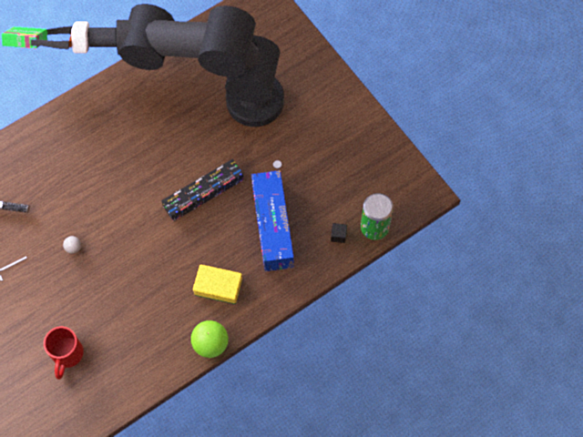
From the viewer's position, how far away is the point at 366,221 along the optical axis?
236.5 centimetres

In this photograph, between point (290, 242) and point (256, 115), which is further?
point (256, 115)

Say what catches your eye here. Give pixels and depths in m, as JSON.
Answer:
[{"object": "block", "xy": [339, 233], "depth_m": 2.412}, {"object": "bolt", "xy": [15, 207], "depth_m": 2.452}]

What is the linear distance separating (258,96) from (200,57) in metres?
0.182

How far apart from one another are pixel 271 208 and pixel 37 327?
584 mm

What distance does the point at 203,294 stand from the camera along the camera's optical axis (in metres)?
2.369

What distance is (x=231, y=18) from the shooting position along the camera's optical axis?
231.5 cm

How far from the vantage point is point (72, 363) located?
2314 millimetres

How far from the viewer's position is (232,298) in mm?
2349

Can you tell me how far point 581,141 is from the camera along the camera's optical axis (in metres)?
3.344

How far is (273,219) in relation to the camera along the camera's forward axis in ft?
7.840

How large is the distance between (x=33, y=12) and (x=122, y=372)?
5.492ft

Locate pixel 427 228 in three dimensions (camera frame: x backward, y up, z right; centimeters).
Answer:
(-323.4, -2.9, 41.5)

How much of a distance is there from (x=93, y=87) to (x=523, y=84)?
1.488m

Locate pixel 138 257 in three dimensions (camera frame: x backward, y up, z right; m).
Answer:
(-2.430, -0.089, -0.351)

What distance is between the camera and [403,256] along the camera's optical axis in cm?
319.8

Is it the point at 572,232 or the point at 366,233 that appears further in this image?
the point at 572,232
